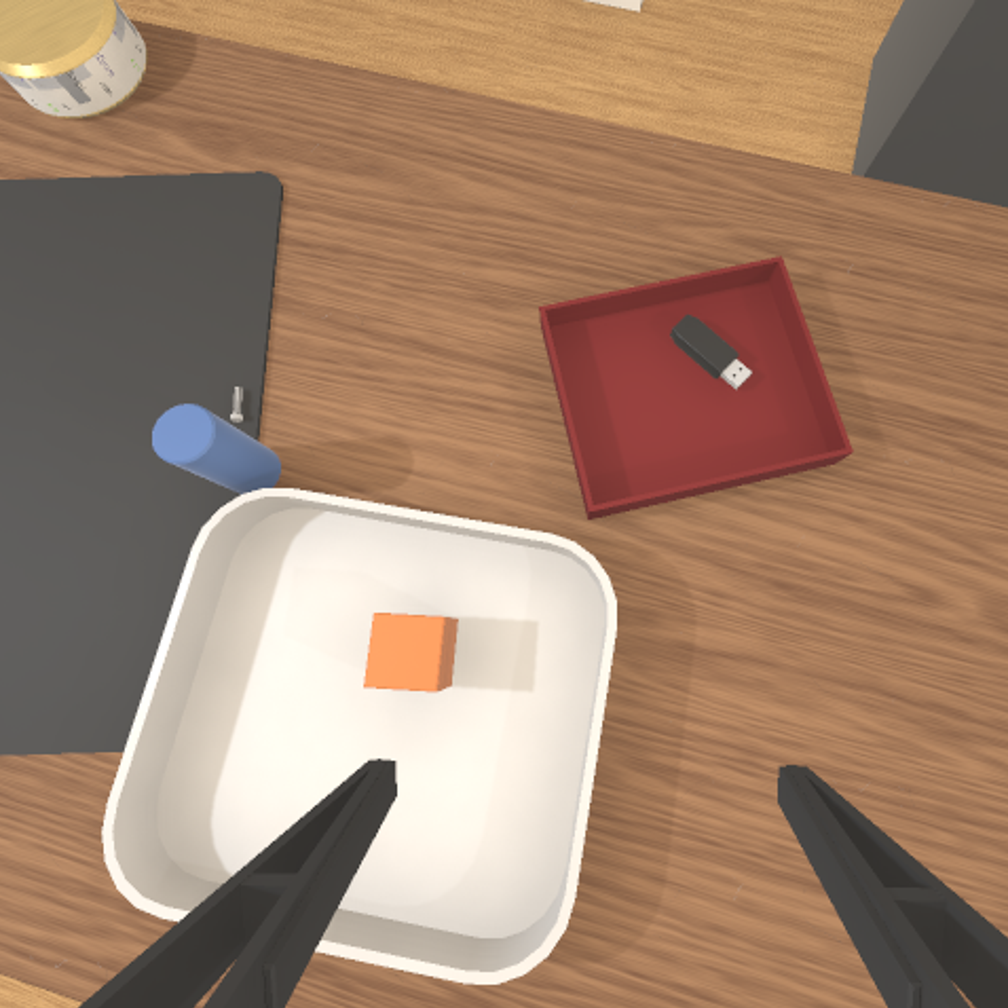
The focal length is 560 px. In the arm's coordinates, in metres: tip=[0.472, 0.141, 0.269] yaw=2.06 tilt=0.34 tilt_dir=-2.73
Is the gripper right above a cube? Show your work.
Cube: pixel (411, 651)
Where the gripper would land: (574, 684)
Offset right in the picture ≈ -0.073 m
Offset up in the picture ≈ 0.015 m
Picture right, in the arm's axes = (cos(yaw), sin(yaw)) = (cos(2.06), sin(2.06)) = (-0.470, 0.883)
Picture up, in the arm's axes = (-sin(yaw), cos(yaw)) = (-0.883, -0.470)
Move = offset right × picture right + offset up × picture up = -0.073 × (-0.470, 0.883) + 0.015 × (-0.883, -0.470) = (0.021, -0.072) m
Target = tip + move = (0.472, 0.141) + (0.021, -0.072) = (0.493, 0.069) m
Length of the move = √(0.021² + (-0.072)²) = 0.075 m
Lined up (within 0.02 m)? 0.075 ≥ 0.02, so no
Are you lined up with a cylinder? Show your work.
Cylinder: pixel (214, 449)
Where the gripper would land: (574, 684)
Offset right in the picture ≈ -0.162 m
Offset up in the picture ≈ 0.104 m
Picture right, in the arm's axes = (cos(yaw), sin(yaw)) = (cos(2.06), sin(2.06)) = (-0.470, 0.883)
Picture up, in the arm's axes = (-sin(yaw), cos(yaw)) = (-0.883, -0.470)
Move = offset right × picture right + offset up × picture up = -0.162 × (-0.470, 0.883) + 0.104 × (-0.883, -0.470) = (-0.016, -0.192) m
Target = tip + move = (0.472, 0.141) + (-0.016, -0.192) = (0.456, -0.051) m
Length of the move = √((-0.016)² + (-0.192)²) = 0.193 m
Lined up (within 0.02 m)? 0.193 ≥ 0.02, so no
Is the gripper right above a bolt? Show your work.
Bolt: pixel (237, 406)
Where the gripper would land: (574, 684)
Offset right in the picture ≈ -0.188 m
Offset up in the picture ≈ 0.147 m
Picture right, in the arm's axes = (cos(yaw), sin(yaw)) = (cos(2.06), sin(2.06)) = (-0.470, 0.883)
Picture up, in the arm's axes = (-sin(yaw), cos(yaw)) = (-0.883, -0.470)
Move = offset right × picture right + offset up × picture up = -0.188 × (-0.470, 0.883) + 0.147 × (-0.883, -0.470) = (-0.041, -0.235) m
Target = tip + move = (0.472, 0.141) + (-0.041, -0.235) = (0.431, -0.094) m
Length of the move = √((-0.041)² + (-0.235)²) = 0.239 m
Lined up (within 0.02 m)? 0.239 ≥ 0.02, so no
